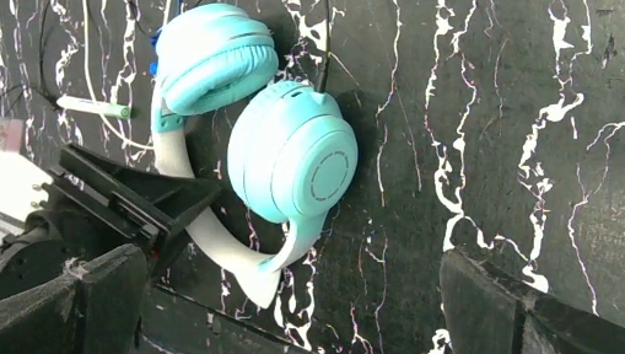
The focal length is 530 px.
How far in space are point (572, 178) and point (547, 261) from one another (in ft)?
0.16

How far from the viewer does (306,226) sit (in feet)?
1.15

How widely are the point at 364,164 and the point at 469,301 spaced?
0.790 feet

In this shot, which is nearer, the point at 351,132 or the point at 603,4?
the point at 603,4

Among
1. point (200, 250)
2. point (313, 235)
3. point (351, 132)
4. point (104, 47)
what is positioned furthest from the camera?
point (104, 47)

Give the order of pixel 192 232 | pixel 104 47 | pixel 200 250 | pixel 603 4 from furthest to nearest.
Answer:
pixel 104 47
pixel 200 250
pixel 192 232
pixel 603 4

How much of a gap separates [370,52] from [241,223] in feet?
0.60

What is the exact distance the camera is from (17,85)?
2.159ft

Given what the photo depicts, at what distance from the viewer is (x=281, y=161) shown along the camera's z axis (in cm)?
31.4

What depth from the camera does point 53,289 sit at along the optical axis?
105mm

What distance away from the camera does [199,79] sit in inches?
13.56

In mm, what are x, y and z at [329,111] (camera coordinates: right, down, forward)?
(10, -39, 323)

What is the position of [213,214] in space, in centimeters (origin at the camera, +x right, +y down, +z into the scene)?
(-8.5, 3.2, 45.3)

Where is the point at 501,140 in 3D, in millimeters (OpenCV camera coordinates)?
(106, -20, 299)

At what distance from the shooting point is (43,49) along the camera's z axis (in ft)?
1.98

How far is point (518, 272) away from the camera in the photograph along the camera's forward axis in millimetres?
303

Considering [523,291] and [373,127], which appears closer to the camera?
[523,291]

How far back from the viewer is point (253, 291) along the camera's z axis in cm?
43.3

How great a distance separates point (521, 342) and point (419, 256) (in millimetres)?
255

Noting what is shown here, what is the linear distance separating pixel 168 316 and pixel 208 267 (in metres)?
0.10

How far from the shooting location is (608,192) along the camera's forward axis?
10.57 inches

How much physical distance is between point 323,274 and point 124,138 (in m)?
0.26
